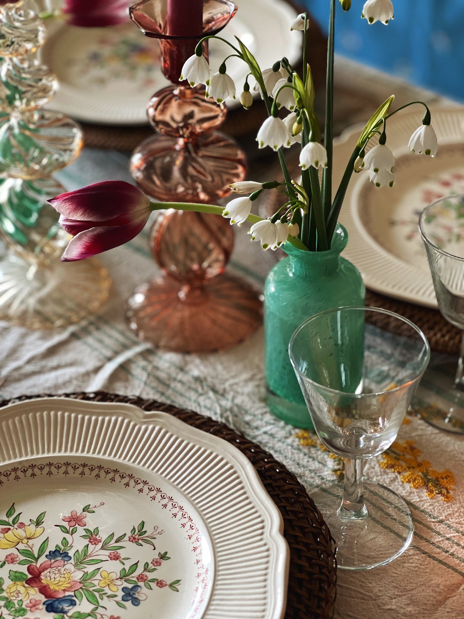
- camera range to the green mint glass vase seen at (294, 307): 67.8 centimetres.
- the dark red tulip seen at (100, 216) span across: 5.3 centimetres.
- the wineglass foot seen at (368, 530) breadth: 7.0 centimetres.
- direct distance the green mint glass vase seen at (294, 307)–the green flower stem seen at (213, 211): 9.8 centimetres.
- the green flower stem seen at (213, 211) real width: 0.5 centimetres.
